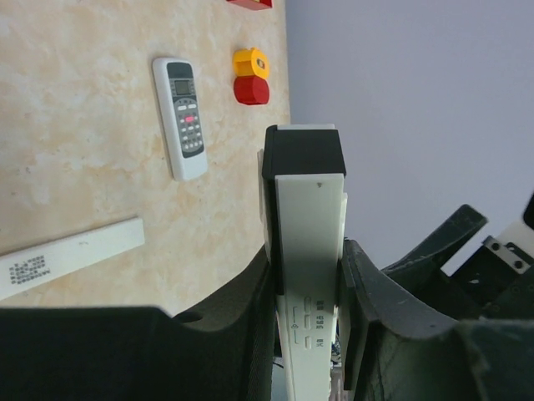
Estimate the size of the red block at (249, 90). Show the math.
Physical size ≈ 5.6 cm
Edge pixels: (234, 90), (269, 90)
Size in pixels = 269 - 234 = 35 px
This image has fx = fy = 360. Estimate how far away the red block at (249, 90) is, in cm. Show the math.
Depth = focal length * physical size / size in pixels = 360 * 5.6 / 35 = 57.6 cm
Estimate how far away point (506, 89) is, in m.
0.705
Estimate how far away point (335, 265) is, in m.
0.116
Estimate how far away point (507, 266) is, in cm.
25.8
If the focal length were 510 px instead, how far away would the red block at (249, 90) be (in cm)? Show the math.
Depth = focal length * physical size / size in pixels = 510 * 5.6 / 35 = 81.6 cm
